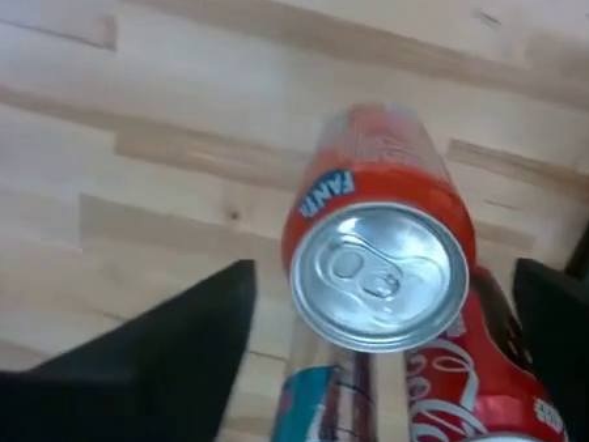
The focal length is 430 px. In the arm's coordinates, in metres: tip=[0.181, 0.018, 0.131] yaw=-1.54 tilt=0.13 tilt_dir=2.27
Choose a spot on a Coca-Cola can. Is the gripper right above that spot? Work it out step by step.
Coca-Cola can: pixel (486, 382)
Where the gripper would land: (394, 248)
Error right in the image: about 0.041 m
Error up in the image: about -0.073 m
Image right, in the arm's axes = (cos(yaw), sin(yaw)) = (cos(-1.54), sin(-1.54)) = (0.031, -1.000)
Image up, in the arm's axes = (-sin(yaw), cos(yaw)) = (1.000, 0.031)
Move = error right * image right + error up * image up = 0.041 * (0.031, -1.000) + (-0.073) * (1.000, 0.031) = (-0.072, -0.043) m
Goal = tip + move = (0.181, 0.018) + (-0.072, -0.043) = (0.109, -0.025) m
Distance to move = sqrt((-0.072)^2 + (-0.043)^2) = 0.084 m
Lined up (within 0.02 m)? 0.084 >= 0.02, so no
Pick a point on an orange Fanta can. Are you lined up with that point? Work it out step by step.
Orange Fanta can: pixel (381, 259)
Where the gripper would land: (394, 248)
Error right in the image: about -0.003 m
Error up in the image: about -0.003 m
Image right, in the arm's axes = (cos(yaw), sin(yaw)) = (cos(-1.54), sin(-1.54)) = (0.031, -1.000)
Image up, in the arm's axes = (-sin(yaw), cos(yaw)) = (1.000, 0.031)
Move = error right * image right + error up * image up = -0.003 * (0.031, -1.000) + (-0.003) * (1.000, 0.031) = (-0.003, 0.003) m
Goal = tip + move = (0.181, 0.018) + (-0.003, 0.003) = (0.178, 0.021) m
Distance to move = sqrt((-0.003)^2 + 0.003^2) = 0.004 m
Lined up (within 0.02 m)? 0.004 < 0.02, so yes
